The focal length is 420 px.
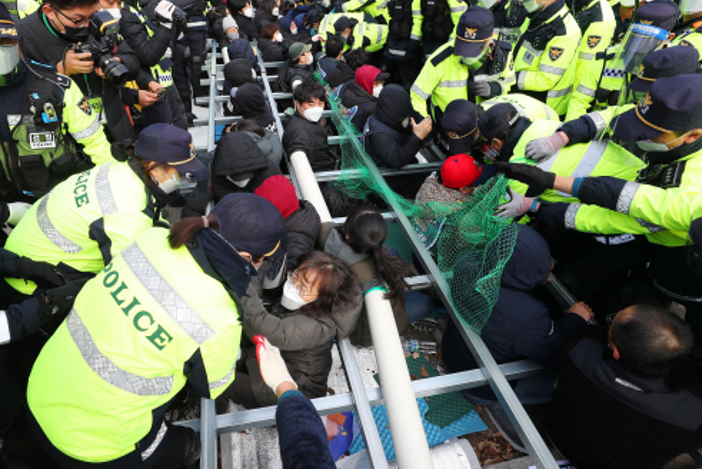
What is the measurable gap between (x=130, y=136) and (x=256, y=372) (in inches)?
104

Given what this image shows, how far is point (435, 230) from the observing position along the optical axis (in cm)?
320

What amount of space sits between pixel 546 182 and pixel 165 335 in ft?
7.24

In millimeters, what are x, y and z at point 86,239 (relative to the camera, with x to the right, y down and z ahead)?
(-1474, 27, 2225)

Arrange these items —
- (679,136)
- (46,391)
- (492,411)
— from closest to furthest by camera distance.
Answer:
(46,391)
(679,136)
(492,411)

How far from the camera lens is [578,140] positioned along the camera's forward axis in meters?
2.98

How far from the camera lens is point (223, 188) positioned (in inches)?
127

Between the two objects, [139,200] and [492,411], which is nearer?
[139,200]

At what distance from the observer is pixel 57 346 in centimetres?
167

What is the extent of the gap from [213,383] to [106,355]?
483 mm

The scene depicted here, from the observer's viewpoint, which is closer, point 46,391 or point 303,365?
point 46,391

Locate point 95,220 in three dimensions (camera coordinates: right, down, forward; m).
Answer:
(-1.38, -0.07, 2.16)

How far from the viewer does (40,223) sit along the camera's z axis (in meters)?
2.19

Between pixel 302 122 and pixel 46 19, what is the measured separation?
2.25 m

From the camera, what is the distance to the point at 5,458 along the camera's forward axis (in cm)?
241

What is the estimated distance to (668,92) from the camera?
2.17 metres

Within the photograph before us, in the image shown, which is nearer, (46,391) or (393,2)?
(46,391)

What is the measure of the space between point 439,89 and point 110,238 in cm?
315

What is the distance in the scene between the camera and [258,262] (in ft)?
6.39

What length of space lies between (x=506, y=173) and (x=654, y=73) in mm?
1200

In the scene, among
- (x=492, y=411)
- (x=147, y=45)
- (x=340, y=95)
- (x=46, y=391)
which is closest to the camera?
(x=46, y=391)

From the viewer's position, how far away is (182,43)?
6.07m

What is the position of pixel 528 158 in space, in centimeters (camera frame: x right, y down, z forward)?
(117, -52, 289)
